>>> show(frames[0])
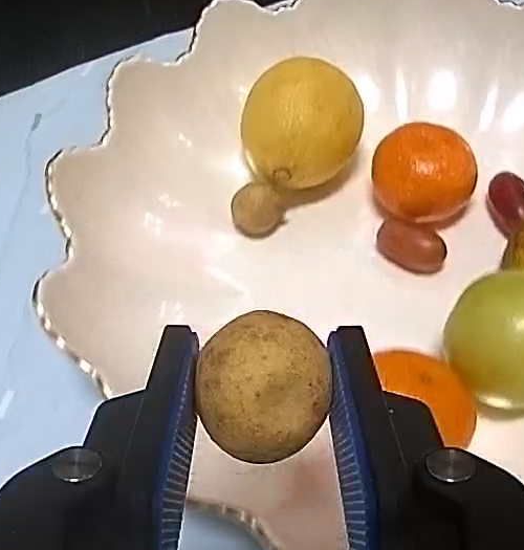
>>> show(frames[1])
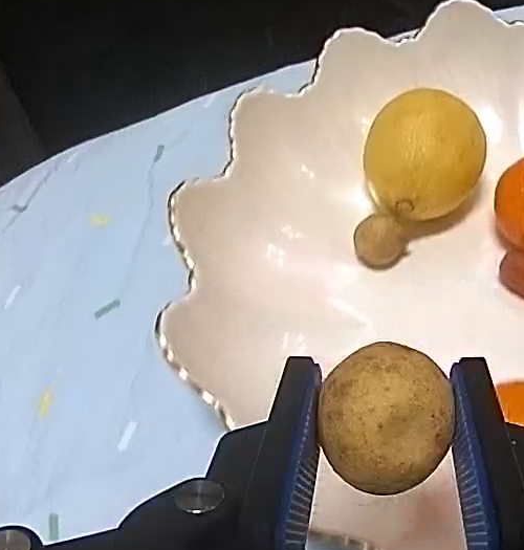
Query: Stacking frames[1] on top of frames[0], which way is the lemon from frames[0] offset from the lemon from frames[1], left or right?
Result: left
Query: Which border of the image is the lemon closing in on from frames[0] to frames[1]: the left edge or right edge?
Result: right edge
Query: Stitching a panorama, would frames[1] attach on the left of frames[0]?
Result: yes
